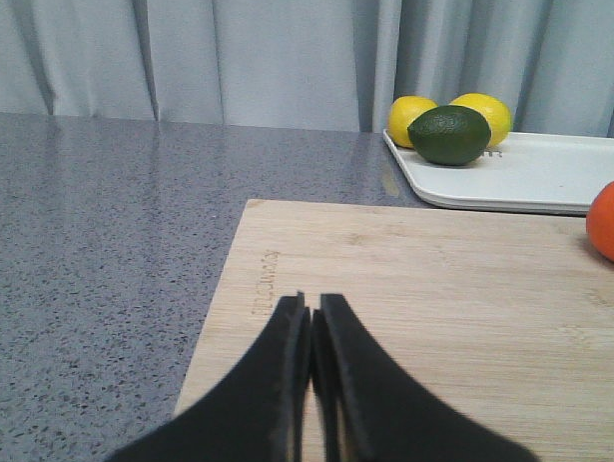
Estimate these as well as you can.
Input: Less than 15 cm from the camera: is that where the spot at pixel (x=600, y=314) is?
Output: No
Input: Tell me if the dark green lime at pixel (x=450, y=135) is beyond 100 cm from the camera.
Output: No
Input: Assess if the spot at pixel (x=27, y=443) is at a larger distance from the camera than the spot at pixel (x=328, y=139).
Output: No
Input: Guess how far the spot at pixel (x=154, y=246) is from the lens. Use cm. Roughly is fine. Number only.
Output: 34
